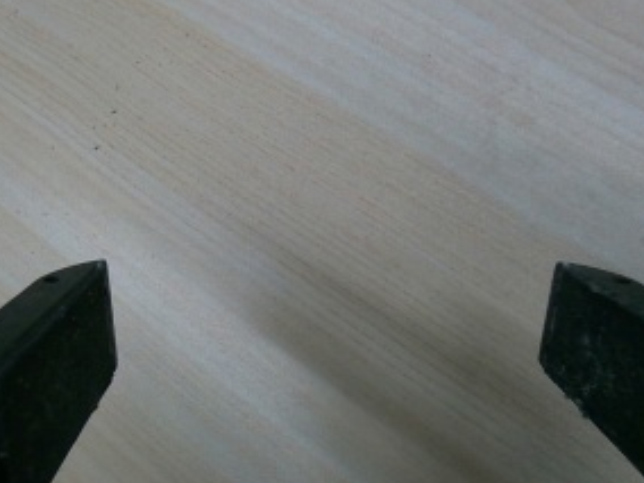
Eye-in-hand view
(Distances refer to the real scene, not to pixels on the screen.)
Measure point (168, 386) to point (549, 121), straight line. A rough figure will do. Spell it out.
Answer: Five inches.
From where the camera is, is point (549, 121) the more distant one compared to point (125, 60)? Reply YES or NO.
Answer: NO.
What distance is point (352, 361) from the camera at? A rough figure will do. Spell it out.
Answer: Five inches.
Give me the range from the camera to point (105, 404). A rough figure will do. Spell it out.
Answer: Six inches.
